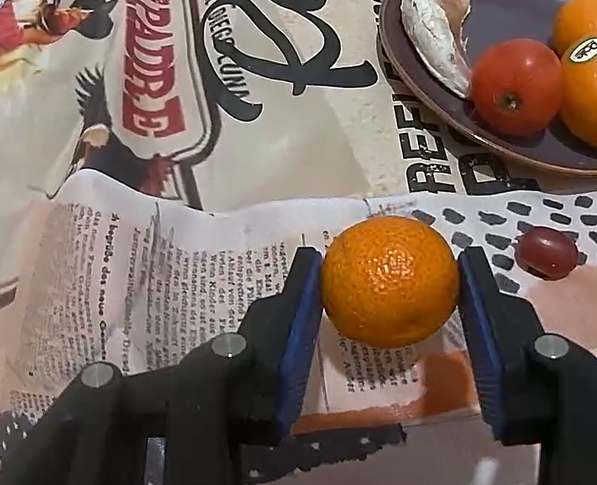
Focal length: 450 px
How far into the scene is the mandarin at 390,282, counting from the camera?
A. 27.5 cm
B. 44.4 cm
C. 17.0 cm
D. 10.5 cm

D.

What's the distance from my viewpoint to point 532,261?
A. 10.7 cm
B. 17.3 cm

B.

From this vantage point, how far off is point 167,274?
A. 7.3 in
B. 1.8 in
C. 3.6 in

A.

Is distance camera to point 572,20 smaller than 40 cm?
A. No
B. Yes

B.

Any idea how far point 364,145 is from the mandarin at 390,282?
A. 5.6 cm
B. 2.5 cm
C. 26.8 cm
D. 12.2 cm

D.

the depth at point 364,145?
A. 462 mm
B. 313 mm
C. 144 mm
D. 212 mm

D.

